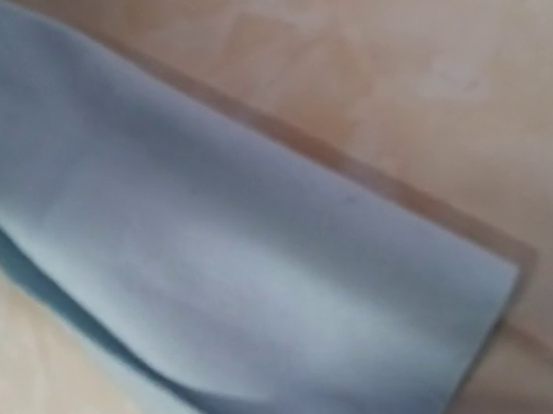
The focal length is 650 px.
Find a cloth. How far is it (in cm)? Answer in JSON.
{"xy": [304, 309], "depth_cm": 10.0}
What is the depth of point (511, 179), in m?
0.090
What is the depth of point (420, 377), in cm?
9.5
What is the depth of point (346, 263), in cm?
9.7
